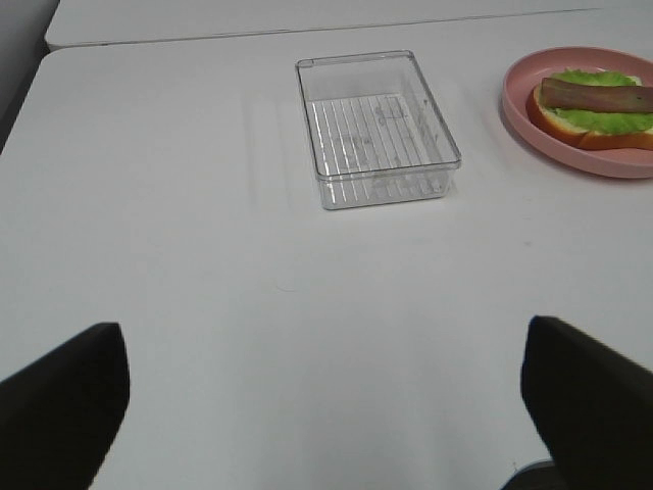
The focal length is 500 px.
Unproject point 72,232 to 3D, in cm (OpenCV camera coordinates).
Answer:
(-23.0, 0.9, 46.4)

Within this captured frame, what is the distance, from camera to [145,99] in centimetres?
59.7

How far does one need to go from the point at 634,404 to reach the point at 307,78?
0.534 meters

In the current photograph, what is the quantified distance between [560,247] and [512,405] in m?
0.160

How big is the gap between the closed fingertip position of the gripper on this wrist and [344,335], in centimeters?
27.7

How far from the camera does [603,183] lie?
1.637 feet

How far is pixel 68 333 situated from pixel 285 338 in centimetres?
16.9

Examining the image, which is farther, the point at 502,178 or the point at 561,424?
the point at 502,178

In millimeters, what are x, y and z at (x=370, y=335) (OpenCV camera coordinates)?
(36, 88, 391)

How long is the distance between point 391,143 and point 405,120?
0.138 ft

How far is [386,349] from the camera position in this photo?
1.257 feet

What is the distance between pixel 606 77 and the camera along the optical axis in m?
0.566

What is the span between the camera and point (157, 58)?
65.5 centimetres

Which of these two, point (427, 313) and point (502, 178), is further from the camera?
point (502, 178)

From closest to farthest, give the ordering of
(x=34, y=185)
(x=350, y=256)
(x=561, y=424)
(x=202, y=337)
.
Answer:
(x=561, y=424)
(x=202, y=337)
(x=350, y=256)
(x=34, y=185)

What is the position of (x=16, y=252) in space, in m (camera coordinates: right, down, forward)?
(-0.272, 0.027, 0.450)

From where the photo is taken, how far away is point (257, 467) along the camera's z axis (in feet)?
1.081

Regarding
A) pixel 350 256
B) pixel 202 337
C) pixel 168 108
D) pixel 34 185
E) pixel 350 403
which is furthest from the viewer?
pixel 168 108

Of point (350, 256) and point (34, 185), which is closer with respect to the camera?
point (350, 256)

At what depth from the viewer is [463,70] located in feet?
2.069

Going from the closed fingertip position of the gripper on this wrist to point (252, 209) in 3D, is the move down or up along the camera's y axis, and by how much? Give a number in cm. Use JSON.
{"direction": "up", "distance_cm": 4.4}

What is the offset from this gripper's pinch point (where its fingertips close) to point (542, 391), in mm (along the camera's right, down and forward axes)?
(48, 6, -8)

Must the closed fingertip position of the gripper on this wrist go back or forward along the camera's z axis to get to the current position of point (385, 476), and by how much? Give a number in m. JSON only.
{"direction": "forward", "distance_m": 0.204}

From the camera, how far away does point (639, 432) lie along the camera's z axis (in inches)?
3.22

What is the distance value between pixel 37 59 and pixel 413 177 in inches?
23.44

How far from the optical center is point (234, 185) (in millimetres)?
504

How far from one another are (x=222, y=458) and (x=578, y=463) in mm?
282
